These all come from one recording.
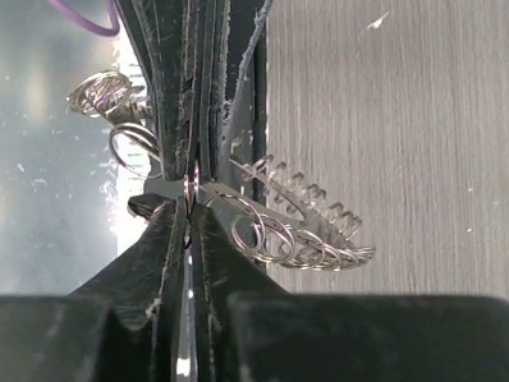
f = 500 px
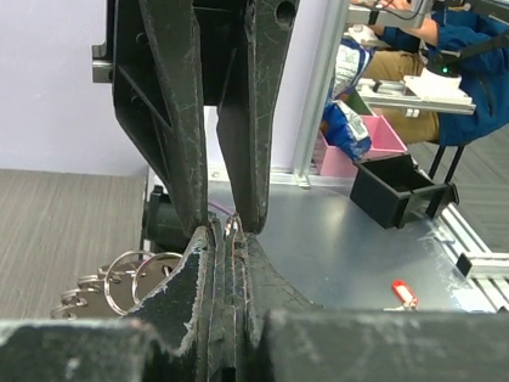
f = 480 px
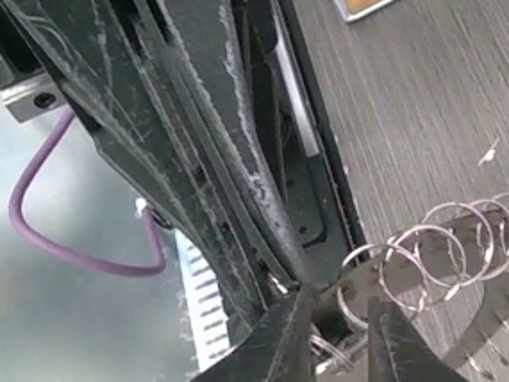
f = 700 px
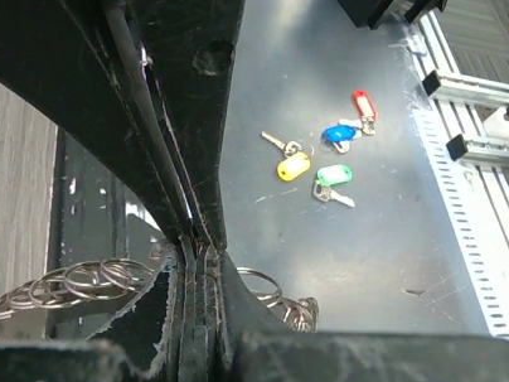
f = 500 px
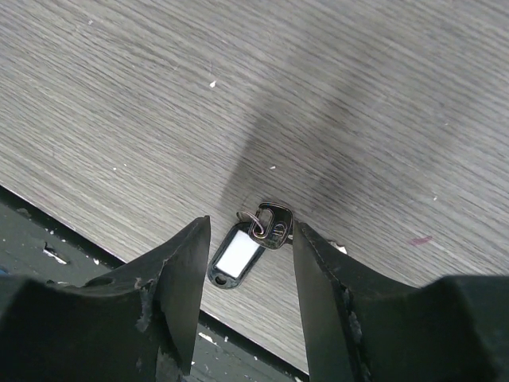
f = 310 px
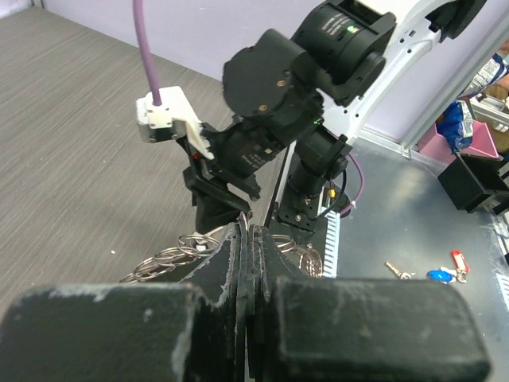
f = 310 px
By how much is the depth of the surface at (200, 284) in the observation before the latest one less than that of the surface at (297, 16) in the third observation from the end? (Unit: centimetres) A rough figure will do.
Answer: 59 cm.
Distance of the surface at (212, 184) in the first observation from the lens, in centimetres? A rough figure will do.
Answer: 15 cm.
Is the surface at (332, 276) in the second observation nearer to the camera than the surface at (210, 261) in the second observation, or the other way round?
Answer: The surface at (210, 261) in the second observation.
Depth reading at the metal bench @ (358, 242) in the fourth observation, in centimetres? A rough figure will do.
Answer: 56 cm.
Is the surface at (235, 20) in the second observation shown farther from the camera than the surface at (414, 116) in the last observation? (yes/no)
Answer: No.
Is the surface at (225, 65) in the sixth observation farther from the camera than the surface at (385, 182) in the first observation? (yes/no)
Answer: No.
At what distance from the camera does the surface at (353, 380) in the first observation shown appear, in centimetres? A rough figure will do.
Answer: 3 cm.
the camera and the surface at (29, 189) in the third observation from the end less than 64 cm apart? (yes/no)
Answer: Yes.
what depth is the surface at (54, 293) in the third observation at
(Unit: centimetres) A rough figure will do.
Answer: 58 cm.
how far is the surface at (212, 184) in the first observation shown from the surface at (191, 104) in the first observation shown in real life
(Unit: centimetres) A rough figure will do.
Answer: 3 cm.
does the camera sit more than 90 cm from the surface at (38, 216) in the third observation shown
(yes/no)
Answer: No.
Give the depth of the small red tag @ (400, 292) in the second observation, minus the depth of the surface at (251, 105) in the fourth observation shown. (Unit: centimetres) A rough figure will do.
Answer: 10 cm.
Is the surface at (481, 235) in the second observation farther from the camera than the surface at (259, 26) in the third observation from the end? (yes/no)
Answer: Yes.
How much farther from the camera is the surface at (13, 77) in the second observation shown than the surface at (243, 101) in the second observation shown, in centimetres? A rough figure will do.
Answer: 59 cm.
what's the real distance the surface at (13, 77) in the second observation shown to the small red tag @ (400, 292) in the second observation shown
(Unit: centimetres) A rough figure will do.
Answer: 70 cm.
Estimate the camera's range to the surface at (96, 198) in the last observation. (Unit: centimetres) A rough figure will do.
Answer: 47 cm.
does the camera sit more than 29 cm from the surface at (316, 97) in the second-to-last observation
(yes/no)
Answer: No.
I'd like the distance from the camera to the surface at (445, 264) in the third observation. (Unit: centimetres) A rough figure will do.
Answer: 17 cm.
